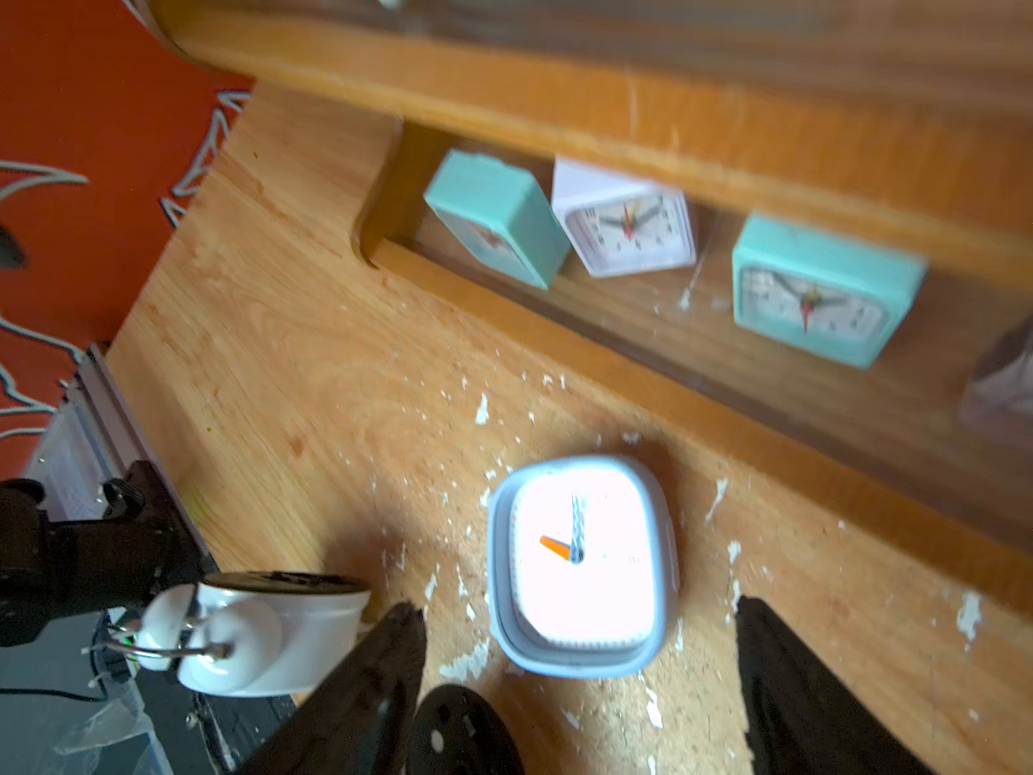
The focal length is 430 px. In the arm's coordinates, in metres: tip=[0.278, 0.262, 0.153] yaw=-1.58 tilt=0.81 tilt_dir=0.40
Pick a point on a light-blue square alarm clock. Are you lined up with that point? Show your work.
Light-blue square alarm clock: at (824, 292)
Spot straight below the gripper: (676, 561)
Error right in the image ≈ 0.066 m
Error up in the image ≈ 0.095 m
Image right, in the arm's axes = (cos(yaw), sin(yaw)) = (cos(-1.58), sin(-1.58)) = (-0.009, -1.000)
Image up, in the arm's axes = (-sin(yaw), cos(yaw)) = (1.000, -0.009)
Move = error right × image right + error up × image up = 0.066 × (-0.009, -1.000) + 0.095 × (1.000, -0.009) = (0.094, -0.067) m
Target = tip + move = (0.278, 0.262) + (0.094, -0.067) = (0.372, 0.195) m
Length of the move = √(0.094² + (-0.067)²) = 0.115 m
Lined up (within 0.02 m)? 0.115 ≥ 0.02, so no
